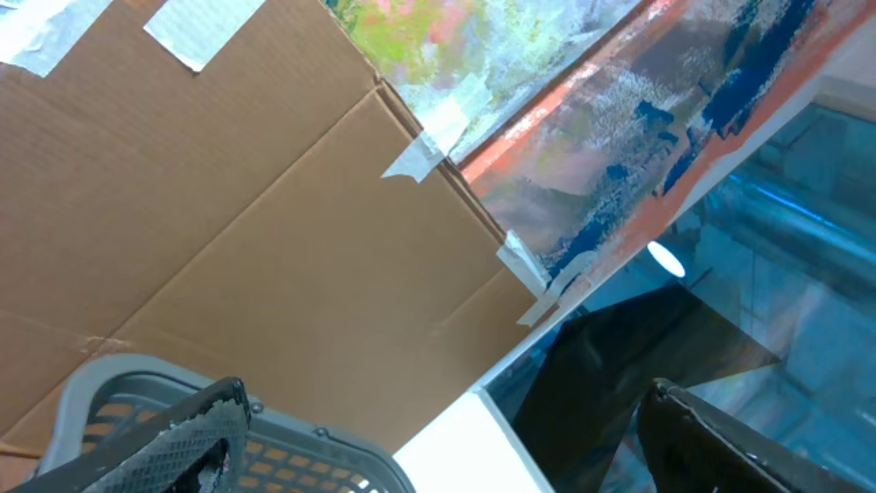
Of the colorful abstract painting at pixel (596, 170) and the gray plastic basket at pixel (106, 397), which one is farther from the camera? the colorful abstract painting
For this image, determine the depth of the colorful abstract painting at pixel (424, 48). roughly 467 millimetres
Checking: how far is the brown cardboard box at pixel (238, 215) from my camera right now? roughly 471 millimetres
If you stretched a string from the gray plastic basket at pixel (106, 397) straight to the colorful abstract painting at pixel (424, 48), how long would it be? roughly 429 millimetres
